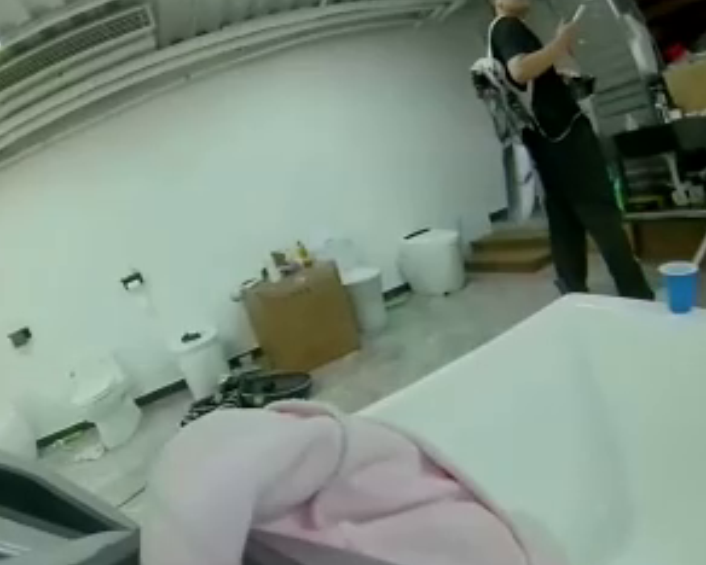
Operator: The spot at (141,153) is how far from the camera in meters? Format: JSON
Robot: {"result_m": 2.58}
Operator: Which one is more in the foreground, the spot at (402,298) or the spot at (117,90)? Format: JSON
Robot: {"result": "spot at (117,90)"}
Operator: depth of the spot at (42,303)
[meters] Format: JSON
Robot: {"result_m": 2.19}
